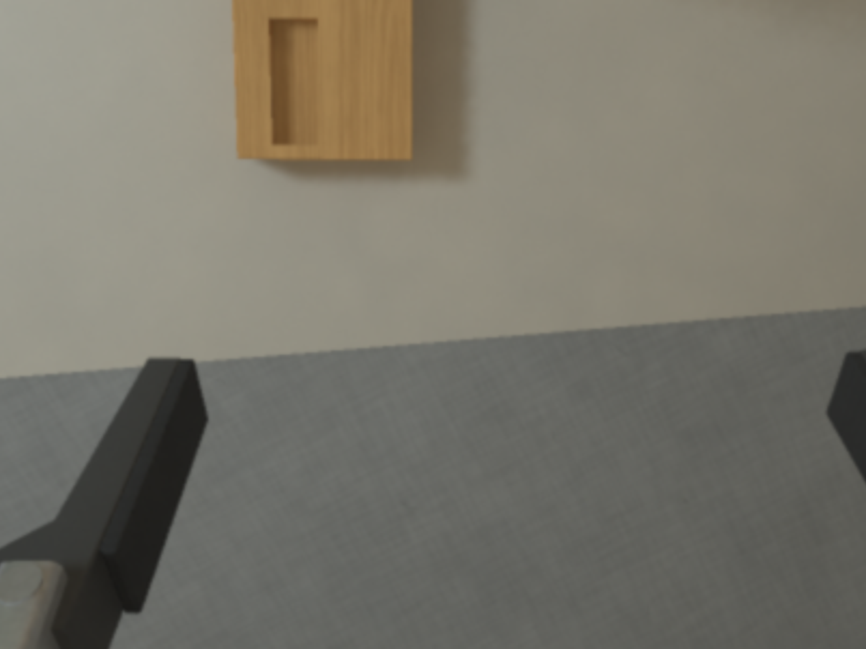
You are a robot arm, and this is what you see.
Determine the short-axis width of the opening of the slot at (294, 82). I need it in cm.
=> 1.8cm
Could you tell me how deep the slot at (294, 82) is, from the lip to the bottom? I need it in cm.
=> 0.7cm
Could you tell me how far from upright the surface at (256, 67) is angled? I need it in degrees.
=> 90 deg
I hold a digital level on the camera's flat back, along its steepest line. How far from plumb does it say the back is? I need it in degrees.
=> 76 deg
